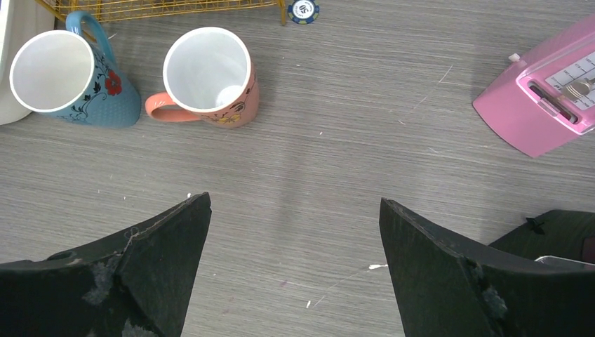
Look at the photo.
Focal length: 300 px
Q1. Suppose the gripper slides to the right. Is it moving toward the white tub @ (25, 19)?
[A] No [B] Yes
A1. A

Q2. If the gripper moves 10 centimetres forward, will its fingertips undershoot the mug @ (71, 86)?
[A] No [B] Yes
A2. B

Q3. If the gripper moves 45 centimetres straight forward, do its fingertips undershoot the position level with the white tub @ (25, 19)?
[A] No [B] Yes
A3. A

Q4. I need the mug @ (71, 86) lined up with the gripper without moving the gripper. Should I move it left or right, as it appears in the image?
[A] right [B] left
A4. A

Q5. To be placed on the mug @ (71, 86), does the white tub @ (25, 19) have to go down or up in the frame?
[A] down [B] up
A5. A

